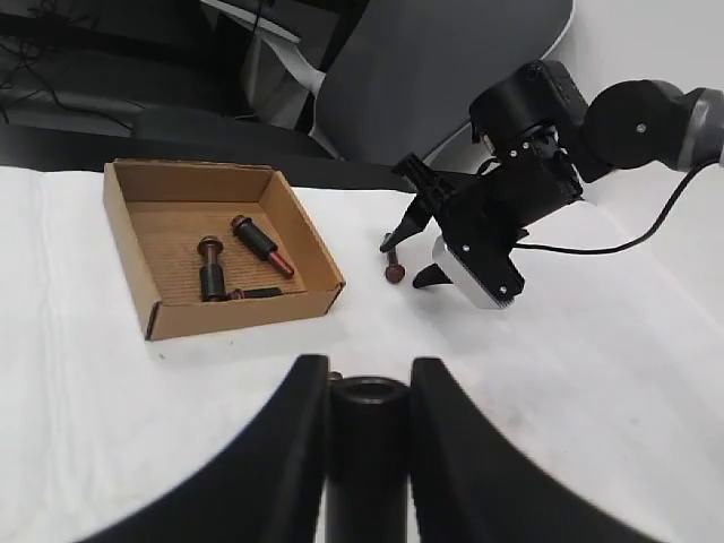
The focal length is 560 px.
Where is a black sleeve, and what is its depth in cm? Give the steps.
Location: (368, 464)
Endpoints: (330, 458), (409, 462)
Span in the image = √((409 − 330)² + (462 − 458)²) = 79 px
True span ≈ 1.5 cm
Depth = focal length × true span / span in the image = 560 × 1.5 / 79 = 10.6 cm
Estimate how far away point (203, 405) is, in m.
0.37
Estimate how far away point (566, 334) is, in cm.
60.4
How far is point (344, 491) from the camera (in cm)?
10.6
